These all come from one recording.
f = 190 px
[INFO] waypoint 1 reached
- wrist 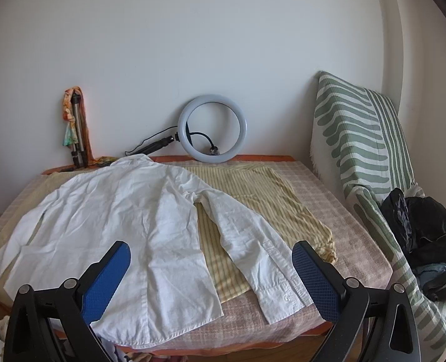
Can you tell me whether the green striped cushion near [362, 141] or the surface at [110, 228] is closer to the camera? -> surface at [110, 228]
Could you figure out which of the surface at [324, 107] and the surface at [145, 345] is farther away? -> surface at [324, 107]
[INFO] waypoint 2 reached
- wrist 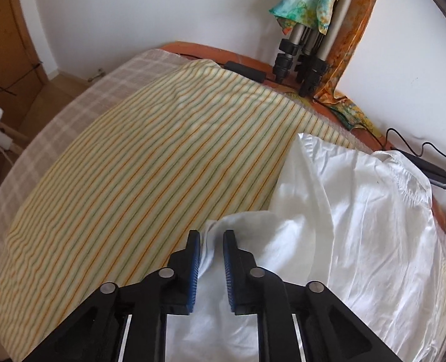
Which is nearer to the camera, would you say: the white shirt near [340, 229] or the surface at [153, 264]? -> surface at [153, 264]
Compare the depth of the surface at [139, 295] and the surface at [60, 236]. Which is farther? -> surface at [60, 236]
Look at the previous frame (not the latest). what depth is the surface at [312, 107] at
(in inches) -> 29.0
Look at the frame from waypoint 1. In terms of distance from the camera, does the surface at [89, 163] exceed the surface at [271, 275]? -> yes
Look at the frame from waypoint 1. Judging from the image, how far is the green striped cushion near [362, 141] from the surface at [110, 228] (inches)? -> 33.3
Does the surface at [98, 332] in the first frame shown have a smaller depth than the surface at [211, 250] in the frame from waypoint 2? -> no
